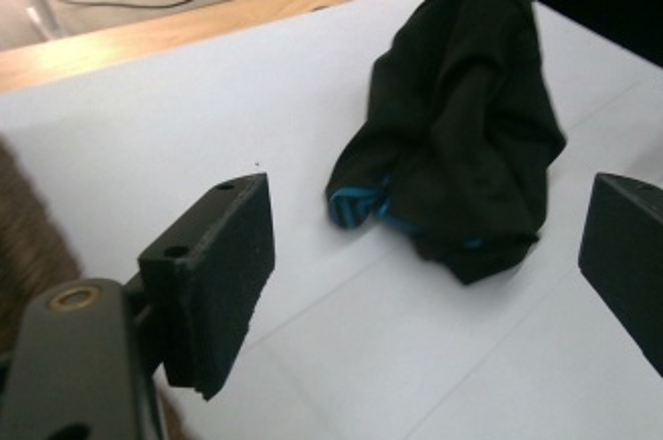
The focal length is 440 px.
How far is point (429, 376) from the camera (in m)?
0.245
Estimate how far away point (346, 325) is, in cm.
25.6
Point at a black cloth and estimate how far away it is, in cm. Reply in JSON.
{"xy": [451, 150], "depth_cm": 27.1}
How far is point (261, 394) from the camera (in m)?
0.224
